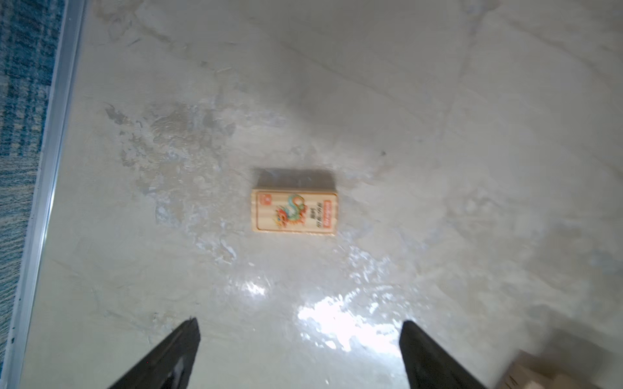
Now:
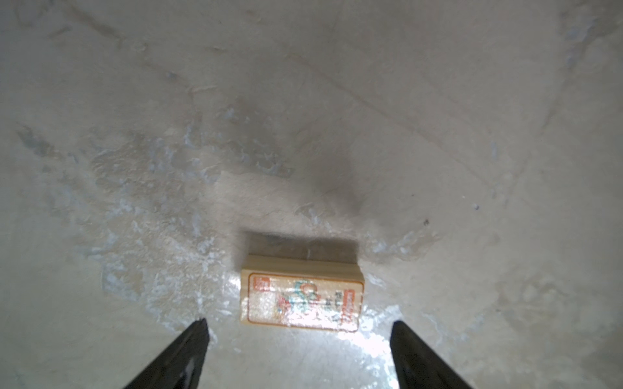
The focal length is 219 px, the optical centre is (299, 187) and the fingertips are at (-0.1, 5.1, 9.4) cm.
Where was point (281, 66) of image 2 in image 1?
[273, 50]
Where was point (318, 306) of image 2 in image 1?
[306, 214]
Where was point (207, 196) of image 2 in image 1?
[227, 144]
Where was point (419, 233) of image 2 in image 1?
[379, 162]
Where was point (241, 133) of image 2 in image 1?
[249, 97]
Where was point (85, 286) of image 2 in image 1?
[143, 217]
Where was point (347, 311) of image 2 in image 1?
[327, 217]
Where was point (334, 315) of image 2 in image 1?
[318, 221]
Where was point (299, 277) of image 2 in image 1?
[291, 193]
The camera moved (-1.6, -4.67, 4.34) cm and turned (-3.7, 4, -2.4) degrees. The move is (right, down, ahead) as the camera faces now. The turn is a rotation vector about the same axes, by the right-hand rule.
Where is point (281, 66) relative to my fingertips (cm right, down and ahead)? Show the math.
Match in image 1: (273, 50)
Lens distortion: small, but non-square pixels can throw off triangulation
Depth by eye ≈ 10.0 cm
Right of the camera ≈ -0.8 cm
Down from the camera ≈ -5.2 cm
Offset = (right, down, depth) - fingertips = (-0.8, -5.2, 10.0) - (-0.1, 5.1, 9.4) = (-0.7, -10.3, 0.6) cm
Would closing now pinch that exact spot? no
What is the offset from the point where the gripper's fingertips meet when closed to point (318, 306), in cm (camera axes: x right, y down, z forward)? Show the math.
Match in image 1: (306, 214)
Lens distortion: small
With the camera's turn undone = (306, 214) rotated by (3.7, -4, 2.4) degrees = (290, 200)
Shift in y = 200 - 306 = -106 px
Pixels from centre = 200 - 187 = 13 px
Depth = (focal length * move down - pixels from centre * move ahead) / shift = (219 * (-4.67) - 13 * 4.34) / (-106) = (-1022.73 - 56.42) / (-106) = -1079.15 / (-106) = 10.2 cm
Right of the camera ≈ 0.9 cm
Down from the camera ≈ 5.2 cm
Offset = (right, down, depth) - fingertips = (0.9, 5.2, 10.2) - (-0.1, 5.1, 9.4) = (1.0, 0.1, 0.8) cm
Would closing now pinch that exact spot? maybe
